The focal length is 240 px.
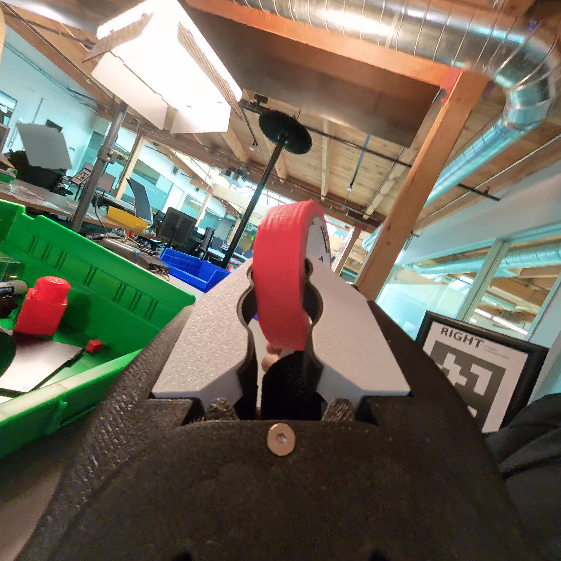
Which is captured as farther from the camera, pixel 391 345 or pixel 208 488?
pixel 391 345

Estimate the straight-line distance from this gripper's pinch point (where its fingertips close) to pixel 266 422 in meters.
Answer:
0.110

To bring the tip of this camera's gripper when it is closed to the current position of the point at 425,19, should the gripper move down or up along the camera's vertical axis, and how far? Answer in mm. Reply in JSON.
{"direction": "up", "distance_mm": 1474}

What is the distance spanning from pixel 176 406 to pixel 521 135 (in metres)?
2.598

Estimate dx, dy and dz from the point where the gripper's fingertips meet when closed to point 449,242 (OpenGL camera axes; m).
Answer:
(2.673, 0.592, -3.577)

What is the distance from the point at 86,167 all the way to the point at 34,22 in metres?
2.679

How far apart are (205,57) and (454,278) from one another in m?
4.479

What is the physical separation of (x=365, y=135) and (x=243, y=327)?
4.326 metres

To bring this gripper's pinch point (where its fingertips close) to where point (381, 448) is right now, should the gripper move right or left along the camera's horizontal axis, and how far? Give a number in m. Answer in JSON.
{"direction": "right", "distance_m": 0.020}

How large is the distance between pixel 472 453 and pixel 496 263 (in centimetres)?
352.9

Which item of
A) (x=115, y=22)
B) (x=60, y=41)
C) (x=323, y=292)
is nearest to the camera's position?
(x=323, y=292)

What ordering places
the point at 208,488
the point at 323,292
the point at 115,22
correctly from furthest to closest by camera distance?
the point at 115,22, the point at 323,292, the point at 208,488

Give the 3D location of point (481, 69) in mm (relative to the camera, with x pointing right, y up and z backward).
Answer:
(1194, 1249, -1395)

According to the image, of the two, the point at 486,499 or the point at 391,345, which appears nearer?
the point at 486,499

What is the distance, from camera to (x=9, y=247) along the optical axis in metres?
0.309

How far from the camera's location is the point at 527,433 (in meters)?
0.286

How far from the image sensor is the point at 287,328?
0.405 ft

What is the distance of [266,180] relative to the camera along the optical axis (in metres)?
1.673

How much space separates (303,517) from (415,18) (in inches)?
85.72

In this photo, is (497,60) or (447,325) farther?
(497,60)

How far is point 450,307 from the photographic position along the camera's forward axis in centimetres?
336.9

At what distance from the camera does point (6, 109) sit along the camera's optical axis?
4.802m

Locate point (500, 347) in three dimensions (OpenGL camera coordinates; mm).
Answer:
(489, -150, -523)

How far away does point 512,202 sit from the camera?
2.659 meters

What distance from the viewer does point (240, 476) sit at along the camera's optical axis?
0.045m

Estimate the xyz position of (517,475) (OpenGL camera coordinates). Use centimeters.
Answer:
(23.9, -19.6, -23.7)

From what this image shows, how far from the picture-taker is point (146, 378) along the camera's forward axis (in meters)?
0.067
